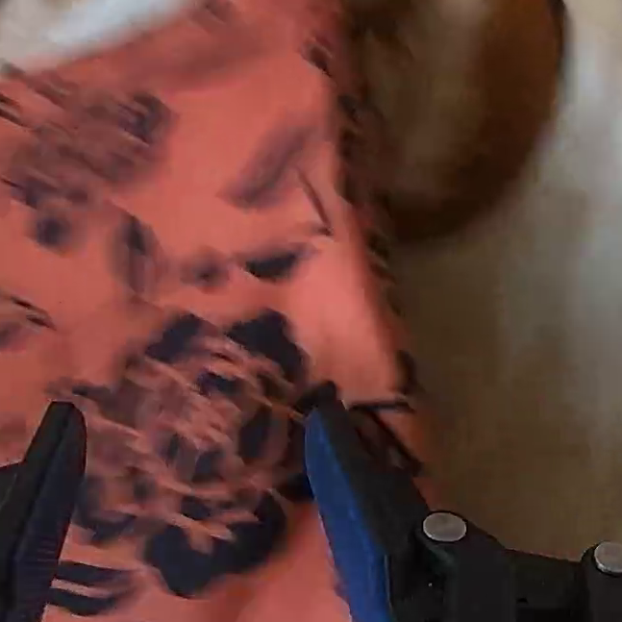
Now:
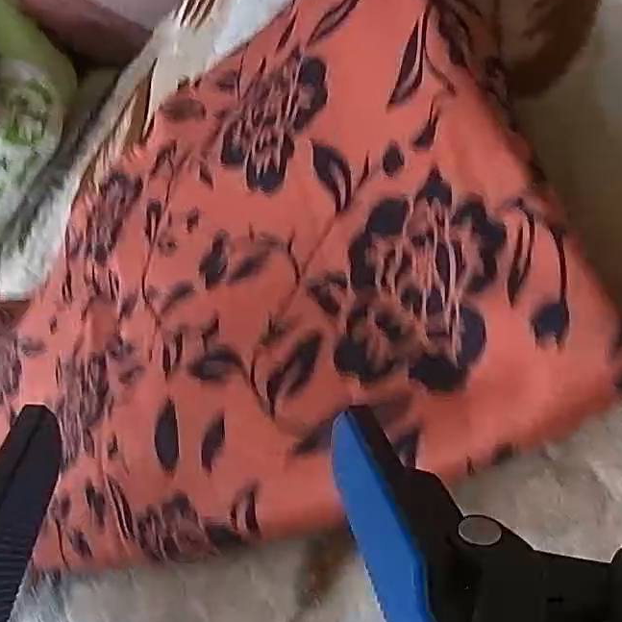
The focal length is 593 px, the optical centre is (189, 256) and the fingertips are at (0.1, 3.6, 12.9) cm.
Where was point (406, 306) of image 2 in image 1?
[166, 459]
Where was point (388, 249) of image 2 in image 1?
[170, 380]
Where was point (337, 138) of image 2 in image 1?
[154, 217]
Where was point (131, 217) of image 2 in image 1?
out of view
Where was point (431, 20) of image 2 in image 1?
[326, 120]
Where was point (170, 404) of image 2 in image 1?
out of view
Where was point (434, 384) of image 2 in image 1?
[173, 573]
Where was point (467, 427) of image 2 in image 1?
out of view
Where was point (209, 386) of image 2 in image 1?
out of view
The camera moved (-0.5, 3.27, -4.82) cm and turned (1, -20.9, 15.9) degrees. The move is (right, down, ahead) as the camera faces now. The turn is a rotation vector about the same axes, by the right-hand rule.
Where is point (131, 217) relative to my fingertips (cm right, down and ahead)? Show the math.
Same point in image 1: out of view, so can't triangulate
Depth by eye ≈ 37.1 cm
Right of the camera = (x − centre x) × depth ÷ focal length = (131 − 189) × 37.1 ÷ 593 = -3.6 cm
Down from the camera = (y − centre y) × depth ÷ focal length = (217 − 256) × 37.1 ÷ 593 = -2.4 cm
From the fingertips = (right, down, depth) − fingertips = (-3.6, -2.4, 37.1) − (0.1, 3.6, 12.9) = (-3.7, -6.0, 24.2) cm
Between the fingers? no
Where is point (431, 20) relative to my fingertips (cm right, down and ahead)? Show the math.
Same point in image 1: (326, 120)
Lens distortion: too large to triangulate
Depth by eye ≈ 17.5 cm
Right of the camera ≈ 8.1 cm
Down from the camera ≈ -7.9 cm
From the fingertips = (right, down, depth) − fingertips = (8.1, -7.9, 17.5) − (0.1, 3.6, 12.9) = (8.0, -11.5, 4.6) cm
Between the fingers? no
